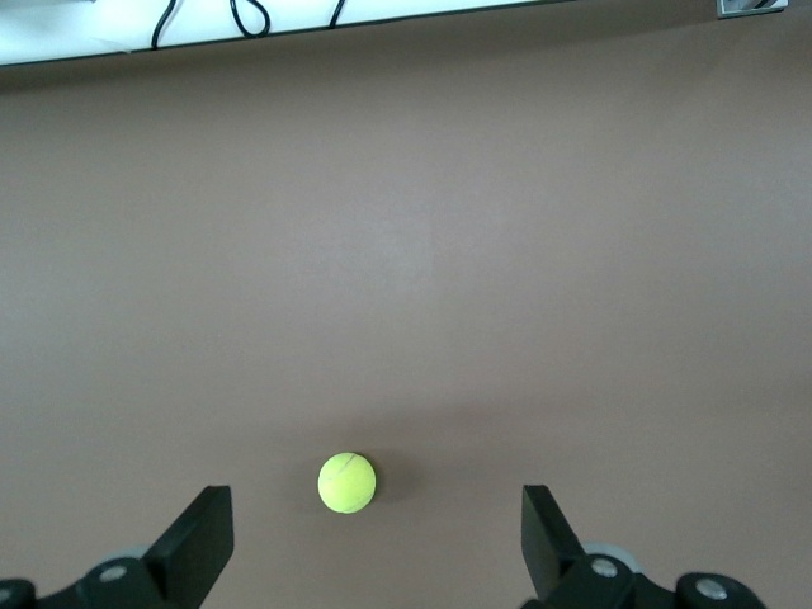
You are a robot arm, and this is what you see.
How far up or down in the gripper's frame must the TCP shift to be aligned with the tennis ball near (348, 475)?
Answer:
Move 15.8cm down.
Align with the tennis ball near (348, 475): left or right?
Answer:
The tennis ball near (348, 475)? left.
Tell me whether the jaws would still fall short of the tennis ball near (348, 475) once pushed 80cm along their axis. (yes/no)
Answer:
no
